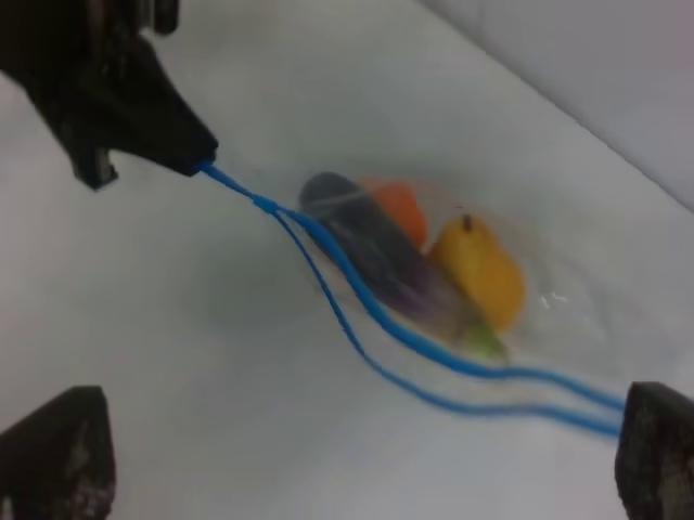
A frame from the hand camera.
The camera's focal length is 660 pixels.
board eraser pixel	no board eraser in view
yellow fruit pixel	[477, 272]
